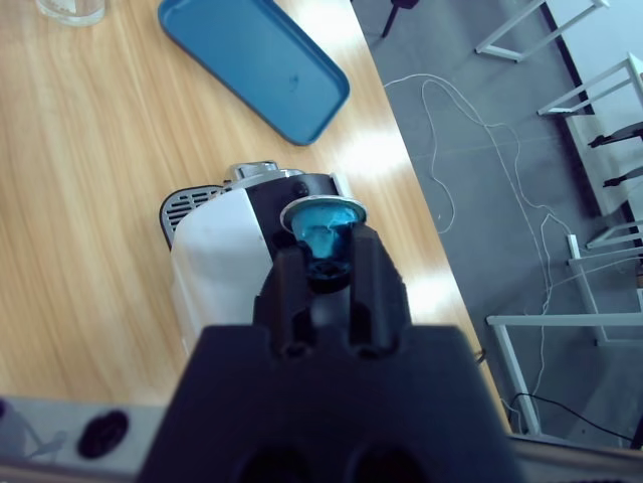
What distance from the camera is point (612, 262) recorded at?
269.8 centimetres

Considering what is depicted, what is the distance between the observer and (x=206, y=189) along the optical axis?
1.021 feet

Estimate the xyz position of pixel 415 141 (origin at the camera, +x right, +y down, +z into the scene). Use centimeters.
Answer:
(49.7, -66.4, 173.7)

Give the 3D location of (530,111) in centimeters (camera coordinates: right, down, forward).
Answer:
(178.7, -128.3, 263.0)

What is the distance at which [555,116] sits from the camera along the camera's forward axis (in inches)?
114.37

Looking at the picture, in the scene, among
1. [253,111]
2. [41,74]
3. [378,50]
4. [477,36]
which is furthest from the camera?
[477,36]

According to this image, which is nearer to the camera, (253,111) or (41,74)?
(41,74)

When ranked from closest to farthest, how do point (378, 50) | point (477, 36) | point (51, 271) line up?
point (51, 271), point (378, 50), point (477, 36)

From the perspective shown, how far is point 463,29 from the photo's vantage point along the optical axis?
2300mm

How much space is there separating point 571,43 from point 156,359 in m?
4.83

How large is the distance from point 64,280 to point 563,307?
2.82 metres

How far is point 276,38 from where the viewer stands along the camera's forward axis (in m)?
0.43

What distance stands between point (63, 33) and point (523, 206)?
2603 mm

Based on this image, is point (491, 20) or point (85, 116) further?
point (491, 20)

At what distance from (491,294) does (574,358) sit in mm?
1021

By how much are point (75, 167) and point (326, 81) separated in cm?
34.8

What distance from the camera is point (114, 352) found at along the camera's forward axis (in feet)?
0.87

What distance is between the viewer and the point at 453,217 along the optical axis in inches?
70.14

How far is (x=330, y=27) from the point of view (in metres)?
0.49

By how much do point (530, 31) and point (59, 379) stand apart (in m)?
4.38

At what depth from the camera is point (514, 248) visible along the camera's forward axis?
2067mm

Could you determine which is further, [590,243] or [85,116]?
[590,243]

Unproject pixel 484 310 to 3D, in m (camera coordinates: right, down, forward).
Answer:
(0.912, 0.324, 1.759)
